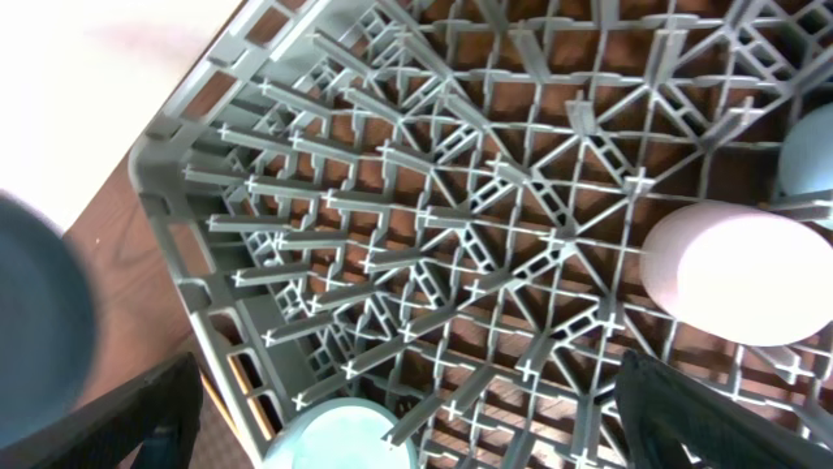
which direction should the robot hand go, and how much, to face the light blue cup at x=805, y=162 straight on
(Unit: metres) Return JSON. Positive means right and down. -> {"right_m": 0.203, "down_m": -0.014}
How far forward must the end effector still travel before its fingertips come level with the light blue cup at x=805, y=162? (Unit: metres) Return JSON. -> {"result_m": 0.142}
